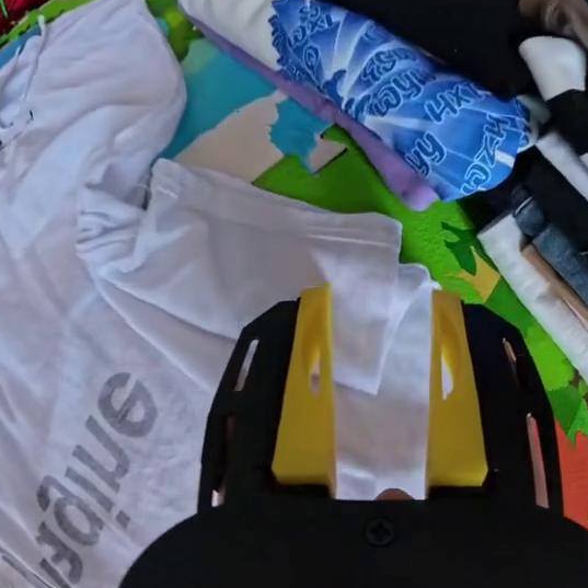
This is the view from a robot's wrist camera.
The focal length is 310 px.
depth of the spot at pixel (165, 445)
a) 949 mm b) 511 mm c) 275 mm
c
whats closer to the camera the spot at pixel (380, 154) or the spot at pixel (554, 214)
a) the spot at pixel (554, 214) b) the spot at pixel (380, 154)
a
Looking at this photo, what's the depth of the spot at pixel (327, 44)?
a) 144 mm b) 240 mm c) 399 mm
b
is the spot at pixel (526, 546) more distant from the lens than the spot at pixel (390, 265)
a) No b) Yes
a
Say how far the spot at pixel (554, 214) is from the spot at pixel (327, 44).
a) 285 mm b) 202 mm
a
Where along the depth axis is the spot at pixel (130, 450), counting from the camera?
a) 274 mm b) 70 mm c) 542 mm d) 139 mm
a
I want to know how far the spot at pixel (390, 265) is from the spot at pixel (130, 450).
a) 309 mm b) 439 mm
a
